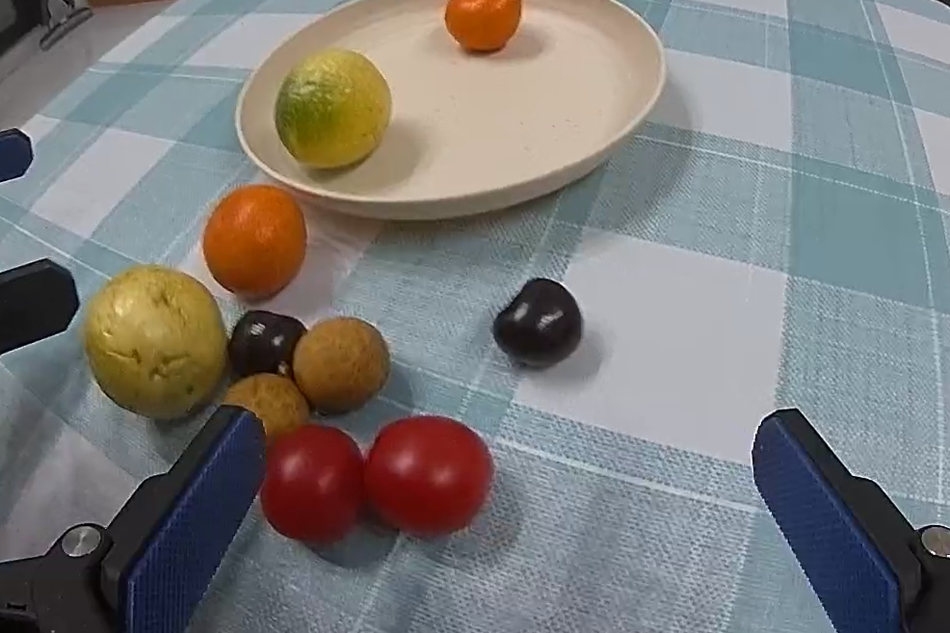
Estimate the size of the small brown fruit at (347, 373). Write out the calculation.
Real size ≈ 2.6 cm
Opposite edges: (316, 325), (366, 401)
Apparent size = √((366 − 316)² + (401 − 325)²) = 91 px
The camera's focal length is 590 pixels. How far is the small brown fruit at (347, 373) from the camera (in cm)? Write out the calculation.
Distance from the camera = focal length × real size / apparent size = 590 × 2.6 / 91 = 16.9 cm
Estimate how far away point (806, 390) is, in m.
0.164
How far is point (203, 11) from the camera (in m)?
0.414
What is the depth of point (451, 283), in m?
0.204
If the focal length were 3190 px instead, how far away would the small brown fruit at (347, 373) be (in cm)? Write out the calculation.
Distance from the camera = focal length × real size / apparent size = 3190 × 2.6 / 91 = 91.1 cm
